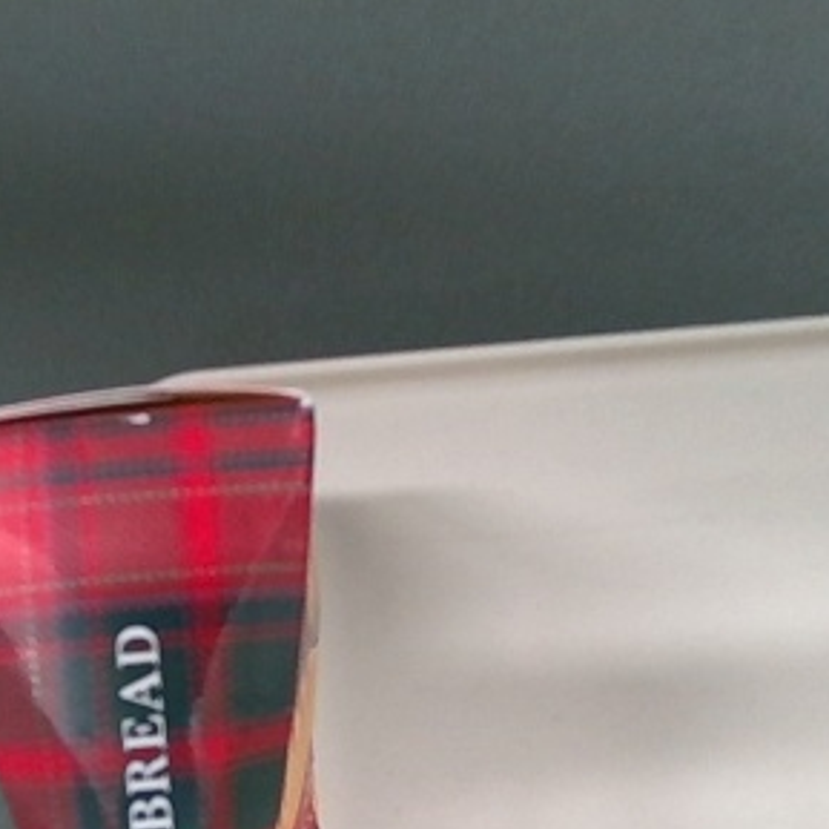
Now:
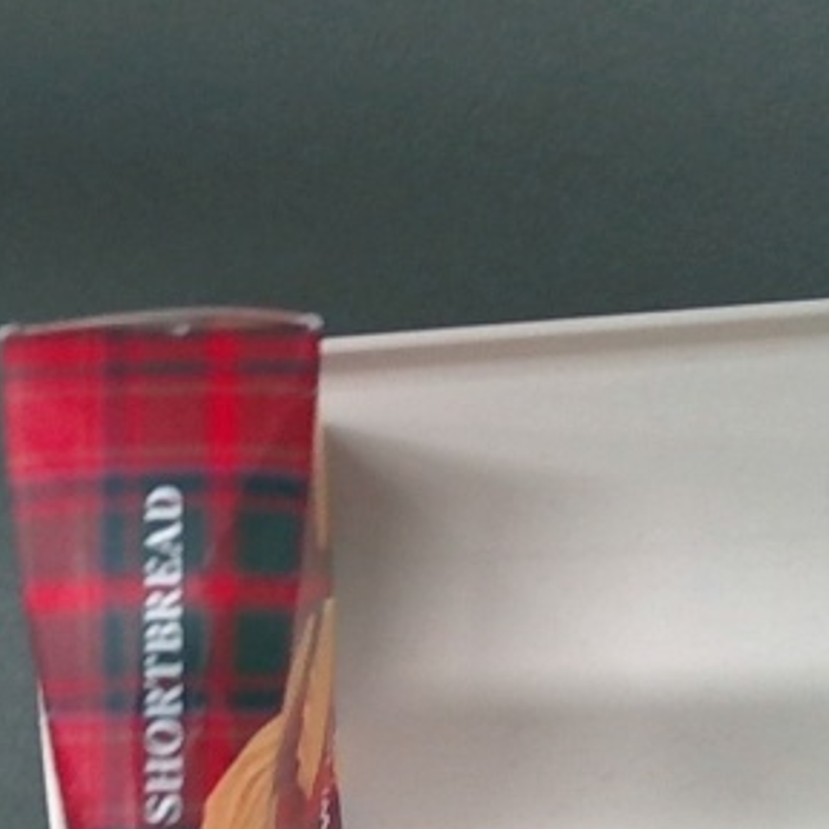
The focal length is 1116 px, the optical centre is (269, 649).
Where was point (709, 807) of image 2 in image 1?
[640, 741]
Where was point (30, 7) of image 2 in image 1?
[70, 76]
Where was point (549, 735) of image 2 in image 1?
[509, 684]
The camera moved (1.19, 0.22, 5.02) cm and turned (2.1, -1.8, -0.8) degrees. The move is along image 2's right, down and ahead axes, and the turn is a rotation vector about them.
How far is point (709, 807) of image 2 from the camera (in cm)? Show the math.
In image 1: (640, 741)
Lens distortion: small
Without the rotation = (640, 741) rotated by (-2.1, 1.8, 0.8) degrees = (679, 789)
Disparity in x = 679 - 709 = -30 px
Pixels from centre = 679 - 269 = 410 px
Depth = (focal length · move right - pixels from centre · move ahead) / disparity = (1116 · 1.19 - 410 · 5.02) / (-30) = (1328.04 - 2058.2) / (-30) = -730.16 / (-30) = 24.3 cm
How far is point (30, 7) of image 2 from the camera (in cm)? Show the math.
In image 1: (70, 76)
Lens distortion: small
Without the rotation = (70, 76) rotated by (-2.1, 1.8, 0.8) degrees = (117, 127)
Disparity in y = 127 - 7 = 120 px
Pixels from centre = 127 - 649 = -522 px
Depth = (focal length · move down - pixels from centre · move ahead) / disparity = (1116 · 0.22 - (-522) · 5.02) / 120 = (245.52 - (-2620.44)) / 120 = 2865.96 / 120 = 23.9 cm
